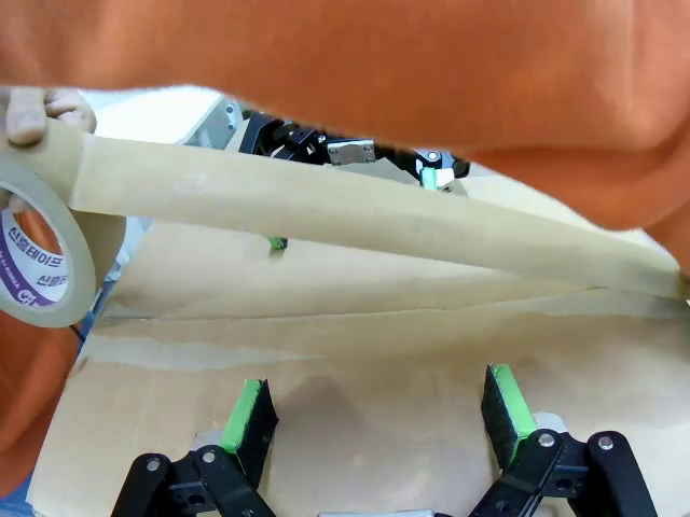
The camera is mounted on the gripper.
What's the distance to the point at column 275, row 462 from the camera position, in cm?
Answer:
The point at column 275, row 462 sits 23.4 centimetres from the camera.
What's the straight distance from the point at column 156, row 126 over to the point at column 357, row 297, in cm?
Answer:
Going straight from the point at column 156, row 126 to the point at column 357, row 297 covers 73.2 centimetres.
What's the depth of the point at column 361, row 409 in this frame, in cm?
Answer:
Looking through the camera, the point at column 361, row 409 is about 25.5 centimetres away.
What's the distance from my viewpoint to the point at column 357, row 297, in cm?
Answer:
The camera sees the point at column 357, row 297 at a depth of 33.6 centimetres.
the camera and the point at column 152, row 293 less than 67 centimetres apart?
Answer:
Yes
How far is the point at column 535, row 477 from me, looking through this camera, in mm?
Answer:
The camera is separated from the point at column 535, row 477 by 102 millimetres.
